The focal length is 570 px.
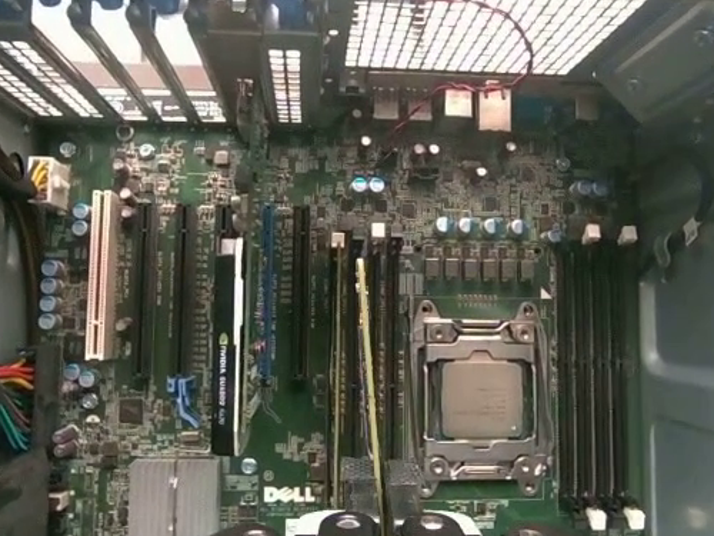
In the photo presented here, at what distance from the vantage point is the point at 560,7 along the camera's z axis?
218 mm

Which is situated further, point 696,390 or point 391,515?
point 696,390

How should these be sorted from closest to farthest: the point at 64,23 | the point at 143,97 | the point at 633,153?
the point at 64,23 → the point at 143,97 → the point at 633,153

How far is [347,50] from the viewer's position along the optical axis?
0.843ft

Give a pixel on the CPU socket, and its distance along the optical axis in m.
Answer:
(477, 398), 0.298 m

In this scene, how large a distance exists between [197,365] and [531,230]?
0.636ft

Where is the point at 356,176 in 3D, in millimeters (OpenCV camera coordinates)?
(0, -50, 309)

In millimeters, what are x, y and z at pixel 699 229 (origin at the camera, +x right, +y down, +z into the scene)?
(166, -19, 276)

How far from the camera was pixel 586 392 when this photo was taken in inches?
12.11

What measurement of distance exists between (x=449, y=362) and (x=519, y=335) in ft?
0.133

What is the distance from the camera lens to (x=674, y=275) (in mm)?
296

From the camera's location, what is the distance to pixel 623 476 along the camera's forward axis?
306mm

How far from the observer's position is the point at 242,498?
291 millimetres

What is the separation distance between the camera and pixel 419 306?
1.005 ft

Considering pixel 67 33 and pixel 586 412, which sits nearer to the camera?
pixel 67 33

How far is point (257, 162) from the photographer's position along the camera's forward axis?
246 millimetres

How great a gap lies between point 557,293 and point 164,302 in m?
0.212

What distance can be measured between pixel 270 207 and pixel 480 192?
115 millimetres
